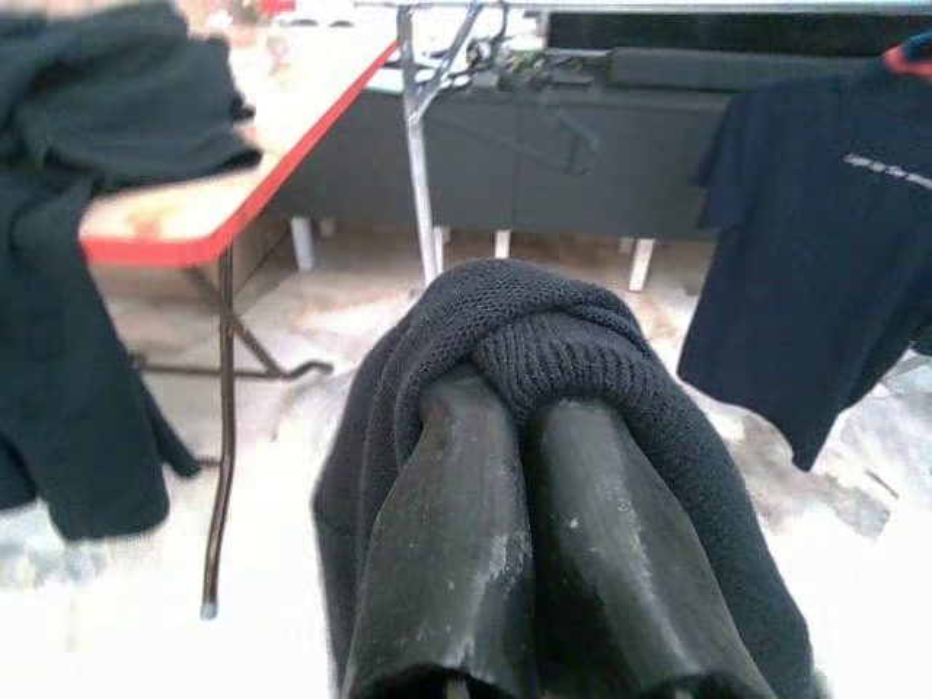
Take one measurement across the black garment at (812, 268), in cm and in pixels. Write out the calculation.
Real size ≈ 64.1 cm
Edges: (793, 461), (831, 77)
Size in the image = √((831 − 793)² + (461 − 77)²) = 386 px
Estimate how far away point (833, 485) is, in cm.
114.9
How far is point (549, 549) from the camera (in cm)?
6.1
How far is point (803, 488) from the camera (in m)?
1.14
